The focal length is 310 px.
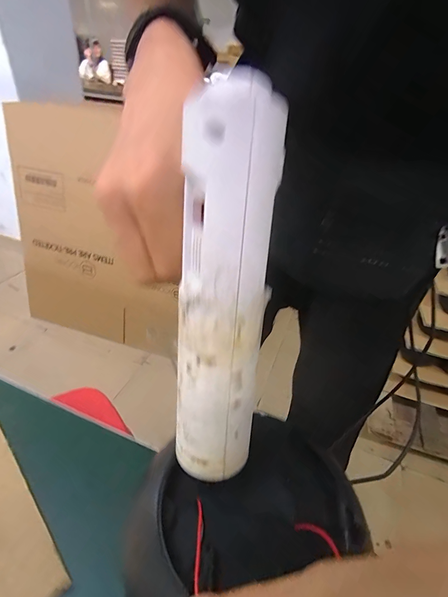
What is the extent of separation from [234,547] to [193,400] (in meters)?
0.087

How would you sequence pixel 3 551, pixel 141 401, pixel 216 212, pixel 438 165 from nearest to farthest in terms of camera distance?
pixel 216 212 < pixel 3 551 < pixel 438 165 < pixel 141 401

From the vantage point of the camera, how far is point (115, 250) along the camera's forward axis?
1.231 meters

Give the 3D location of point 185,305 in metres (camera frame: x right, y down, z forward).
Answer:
(-0.016, 0.003, 0.129)

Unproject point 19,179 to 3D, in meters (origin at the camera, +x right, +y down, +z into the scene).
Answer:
(-0.771, -0.450, 1.177)

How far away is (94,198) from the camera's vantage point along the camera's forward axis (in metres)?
1.168

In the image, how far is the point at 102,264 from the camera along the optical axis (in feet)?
4.099

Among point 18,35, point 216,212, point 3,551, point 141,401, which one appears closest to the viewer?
point 216,212

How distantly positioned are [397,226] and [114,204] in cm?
105.9

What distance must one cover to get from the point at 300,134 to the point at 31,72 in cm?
157.2

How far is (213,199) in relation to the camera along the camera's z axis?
0.360 feet

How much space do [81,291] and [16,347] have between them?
0.359 m

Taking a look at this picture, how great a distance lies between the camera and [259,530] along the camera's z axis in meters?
0.166

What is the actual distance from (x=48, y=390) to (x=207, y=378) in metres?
1.239

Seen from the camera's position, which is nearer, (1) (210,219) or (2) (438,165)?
(1) (210,219)

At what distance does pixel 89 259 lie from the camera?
125.0cm

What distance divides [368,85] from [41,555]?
49.9 cm

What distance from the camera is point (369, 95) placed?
1.112 feet

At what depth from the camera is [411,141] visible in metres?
0.326

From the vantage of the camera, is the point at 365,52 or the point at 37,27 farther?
the point at 37,27

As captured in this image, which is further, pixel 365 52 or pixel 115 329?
pixel 115 329

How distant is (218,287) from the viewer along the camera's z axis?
0.119 m

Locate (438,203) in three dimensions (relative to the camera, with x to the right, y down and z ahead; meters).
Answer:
(0.211, -0.094, 0.307)
